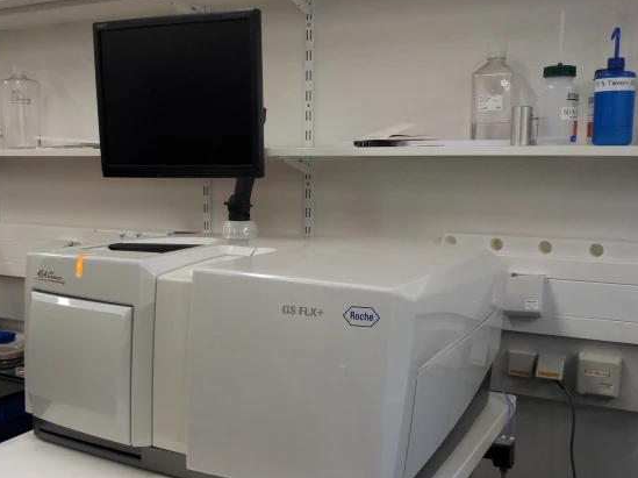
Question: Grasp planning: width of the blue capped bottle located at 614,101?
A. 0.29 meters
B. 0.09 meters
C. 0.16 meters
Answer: B. 0.09 meters

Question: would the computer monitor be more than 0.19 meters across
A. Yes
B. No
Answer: A. Yes

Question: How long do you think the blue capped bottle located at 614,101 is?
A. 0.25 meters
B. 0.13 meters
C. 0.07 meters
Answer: A. 0.25 meters

